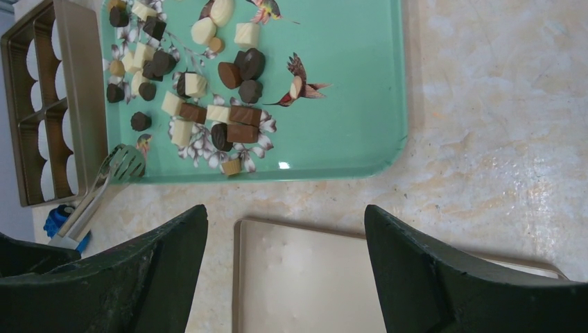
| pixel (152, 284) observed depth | 3.5 inches. |
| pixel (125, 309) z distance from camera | 2.9 inches. |
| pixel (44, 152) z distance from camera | 21.6 inches. |
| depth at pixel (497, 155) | 9.9 inches. |
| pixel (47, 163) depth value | 21.8 inches. |
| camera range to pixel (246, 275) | 14.9 inches. |
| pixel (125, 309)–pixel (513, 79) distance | 11.9 inches. |
